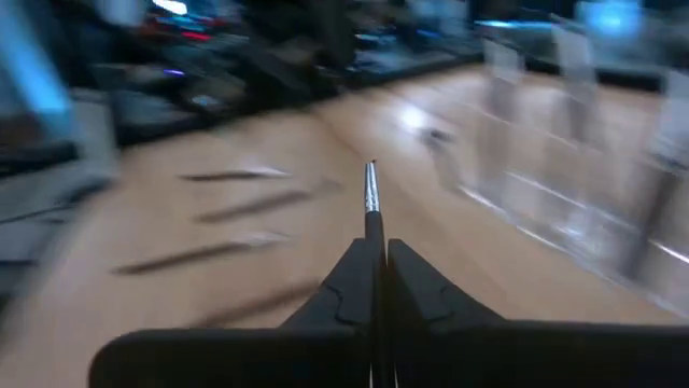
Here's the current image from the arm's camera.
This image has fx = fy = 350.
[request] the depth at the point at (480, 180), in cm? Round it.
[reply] Approximately 33 cm.
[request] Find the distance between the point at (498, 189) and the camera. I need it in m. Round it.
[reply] Approximately 0.32 m.
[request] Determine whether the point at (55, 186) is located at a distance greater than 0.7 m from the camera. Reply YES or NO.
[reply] NO.
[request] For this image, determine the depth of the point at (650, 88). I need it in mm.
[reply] Approximately 465 mm.
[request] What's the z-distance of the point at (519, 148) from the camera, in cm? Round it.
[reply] Approximately 38 cm.
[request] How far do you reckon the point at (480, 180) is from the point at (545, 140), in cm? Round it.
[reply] Approximately 12 cm.
